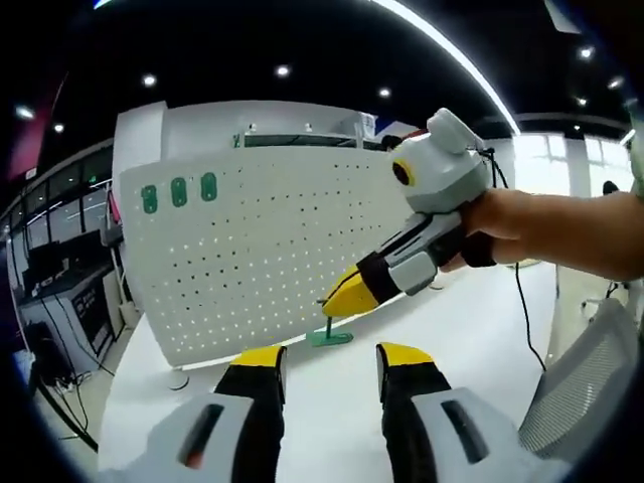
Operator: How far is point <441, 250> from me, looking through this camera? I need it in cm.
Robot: It's 13.7 cm away.
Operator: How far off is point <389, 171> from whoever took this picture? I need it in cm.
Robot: Looks like 45.7 cm.
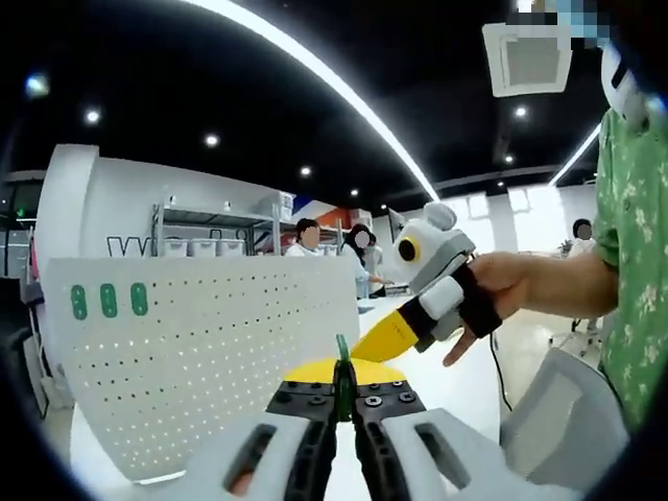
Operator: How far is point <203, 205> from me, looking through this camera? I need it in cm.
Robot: It's 247.1 cm away.
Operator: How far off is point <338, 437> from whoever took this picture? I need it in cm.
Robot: Looks like 32.4 cm.
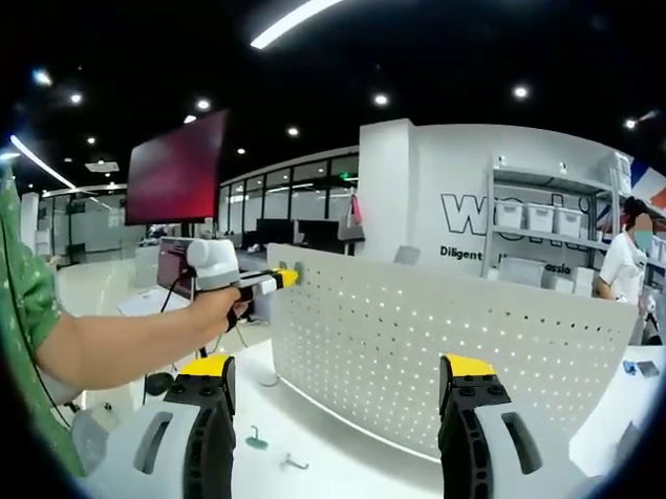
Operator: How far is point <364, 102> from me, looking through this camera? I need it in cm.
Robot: It's 273.1 cm away.
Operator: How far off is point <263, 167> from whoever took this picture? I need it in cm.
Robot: Looks like 501.7 cm.
